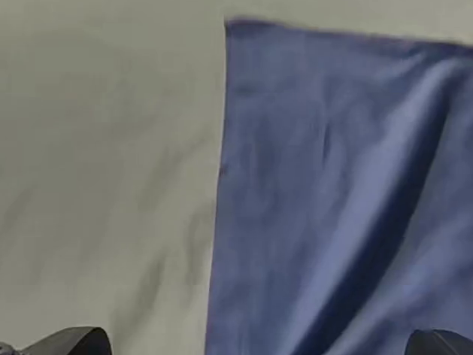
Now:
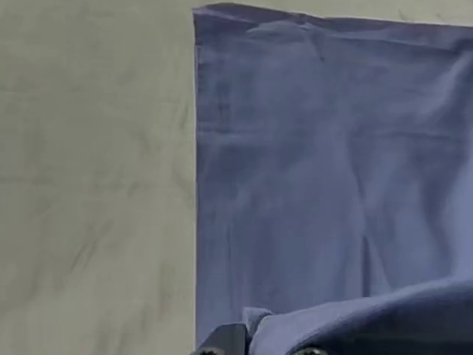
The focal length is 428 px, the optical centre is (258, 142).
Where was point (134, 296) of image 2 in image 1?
[190, 134]
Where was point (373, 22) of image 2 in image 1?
[353, 33]
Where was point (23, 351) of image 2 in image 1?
[119, 153]
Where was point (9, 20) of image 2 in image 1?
[96, 18]
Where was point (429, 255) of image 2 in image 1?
[372, 135]
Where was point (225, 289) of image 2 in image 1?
[244, 133]
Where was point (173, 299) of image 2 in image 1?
[213, 136]
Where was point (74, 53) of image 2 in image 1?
[147, 36]
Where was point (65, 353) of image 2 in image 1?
[146, 154]
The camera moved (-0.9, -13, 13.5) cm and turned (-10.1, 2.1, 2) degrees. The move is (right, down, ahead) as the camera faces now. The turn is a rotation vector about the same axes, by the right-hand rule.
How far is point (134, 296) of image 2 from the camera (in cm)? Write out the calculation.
Same point in image 1: (190, 134)
Lens distortion: too large to triangulate
Depth by eye: about 18.1 cm
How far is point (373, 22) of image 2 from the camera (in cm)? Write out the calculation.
Same point in image 1: (353, 33)
Lens distortion: too large to triangulate
Depth by eye: about 39.1 cm
